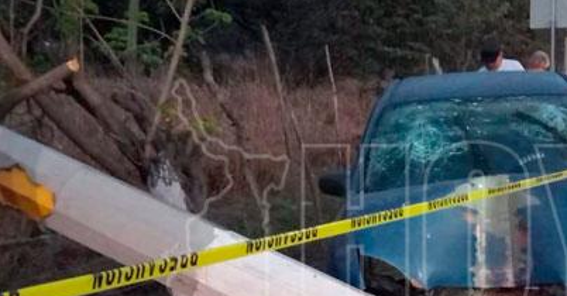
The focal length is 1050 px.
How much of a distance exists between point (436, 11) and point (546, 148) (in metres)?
16.0

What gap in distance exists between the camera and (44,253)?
7473 mm

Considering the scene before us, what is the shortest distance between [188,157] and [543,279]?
2.56 metres

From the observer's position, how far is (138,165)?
6.09 m

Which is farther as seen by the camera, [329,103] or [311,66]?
[311,66]

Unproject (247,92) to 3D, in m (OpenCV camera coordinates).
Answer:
(-0.43, -0.68, 13.19)

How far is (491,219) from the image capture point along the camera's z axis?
16.3 ft

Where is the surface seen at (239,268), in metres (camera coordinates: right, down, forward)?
(-0.17, 0.48, 4.20)

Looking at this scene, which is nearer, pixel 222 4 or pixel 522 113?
pixel 522 113

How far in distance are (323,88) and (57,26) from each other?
1091 centimetres

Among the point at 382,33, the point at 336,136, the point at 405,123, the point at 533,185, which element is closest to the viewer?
the point at 533,185

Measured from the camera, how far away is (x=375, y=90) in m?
18.8

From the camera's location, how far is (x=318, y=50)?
73.9 ft

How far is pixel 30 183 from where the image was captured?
449cm

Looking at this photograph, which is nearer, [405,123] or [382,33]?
[405,123]

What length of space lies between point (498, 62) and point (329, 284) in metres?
6.94

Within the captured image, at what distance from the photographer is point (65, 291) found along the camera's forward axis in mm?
3630

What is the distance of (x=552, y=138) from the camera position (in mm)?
6203

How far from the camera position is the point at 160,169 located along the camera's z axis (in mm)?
5995

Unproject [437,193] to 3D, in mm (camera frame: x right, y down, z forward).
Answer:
(812, 240, 5519)

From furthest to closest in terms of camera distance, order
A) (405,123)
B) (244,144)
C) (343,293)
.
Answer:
(244,144) → (405,123) → (343,293)

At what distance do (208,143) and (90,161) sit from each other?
0.81 meters

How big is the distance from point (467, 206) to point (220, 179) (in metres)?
5.05
